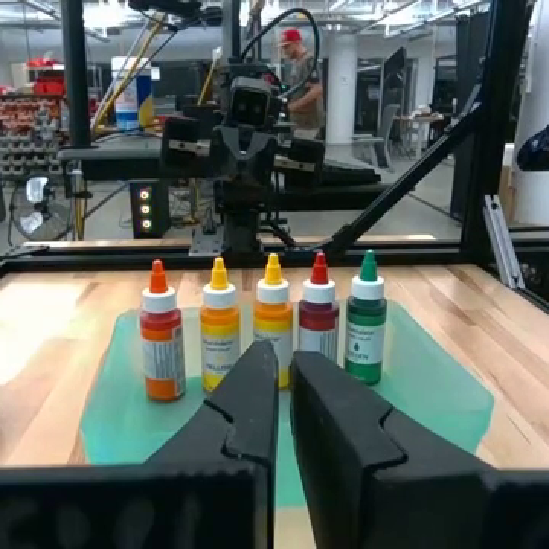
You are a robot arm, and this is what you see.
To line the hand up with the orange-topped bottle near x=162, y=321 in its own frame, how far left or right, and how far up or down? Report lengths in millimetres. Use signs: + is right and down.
(-79, +122)
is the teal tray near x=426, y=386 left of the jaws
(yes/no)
No.
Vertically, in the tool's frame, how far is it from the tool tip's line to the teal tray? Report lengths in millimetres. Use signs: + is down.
+164
